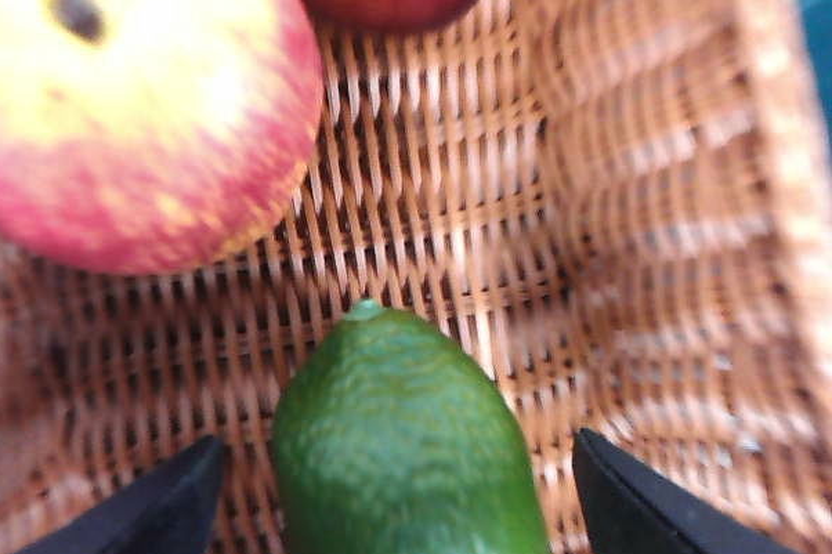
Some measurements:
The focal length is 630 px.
- Move the end effector until it points at the red-yellow apple — how far in each direction, sideways and vertical? No need to be exact. Reply in plain English.
- The horizontal and vertical correction to target the red-yellow apple is 43 mm to the left and 65 mm up.
- Move the end effector until it points at the basket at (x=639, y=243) — how far in each direction, sideways and vertical? No need to be exact. Reply in plain English.
- The horizontal and vertical correction to target the basket is 56 mm to the right and 31 mm up.
- Fingertips: closer than 30 mm to the avocado? Answer yes or no.
- Yes
- depth from camera for the red-yellow apple
No need to be exact. Reply in plain English.
- Relative to the camera, the red-yellow apple sits at a depth of 93 mm.
- What is the remaining forward travel for the fingers to reach the basket? No need to be exact. Reply in plain English.
- The axial distance from the jaws to the basket is 40 mm.
